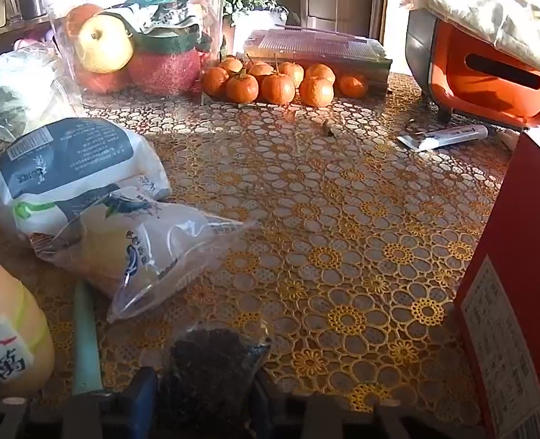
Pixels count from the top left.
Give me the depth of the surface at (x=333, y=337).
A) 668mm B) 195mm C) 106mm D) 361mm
B)
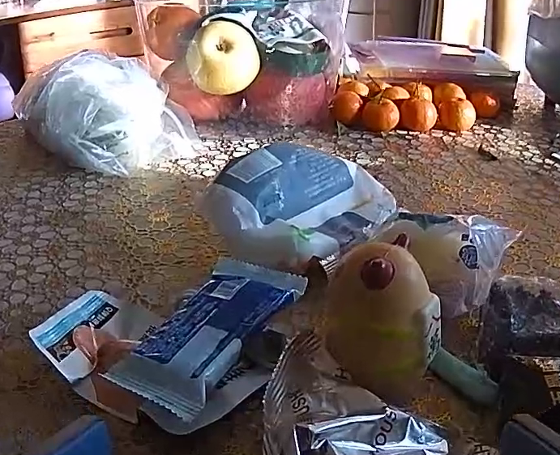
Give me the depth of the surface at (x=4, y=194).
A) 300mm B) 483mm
B)
